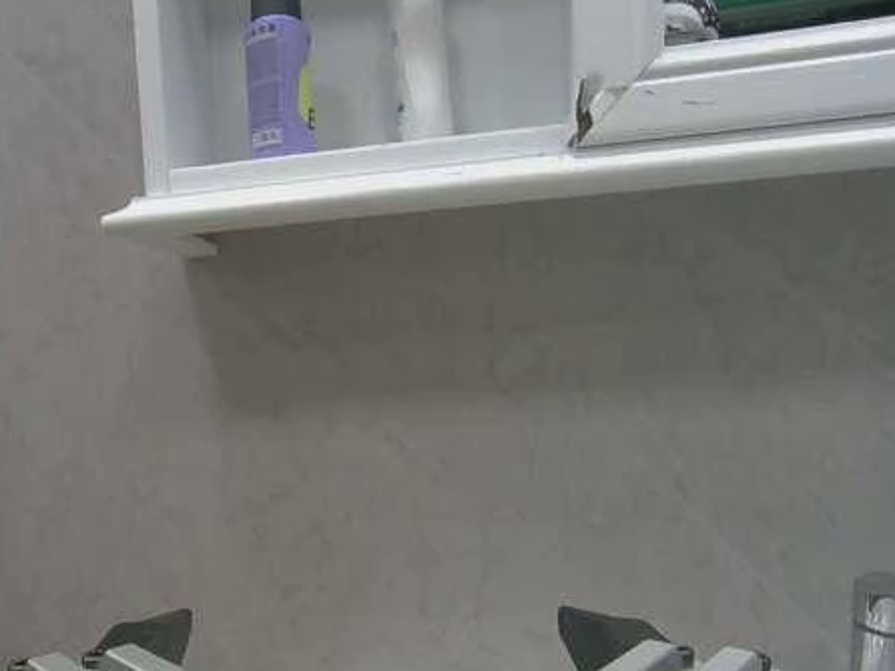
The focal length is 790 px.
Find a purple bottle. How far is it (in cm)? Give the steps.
Pixel: (277, 41)
Edges: (248, 67), (308, 64)
Span in pixels = sqrt((308 - 248)**2 + (67 - 64)**2) = 60 px
Physical span ~ 3.9 cm
Depth = focal length * physical span / span in pixels = 790 * 3.9 / 60 = 51.4 cm
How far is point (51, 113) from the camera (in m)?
0.62
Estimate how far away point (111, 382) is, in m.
0.63
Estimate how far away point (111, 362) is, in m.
0.63
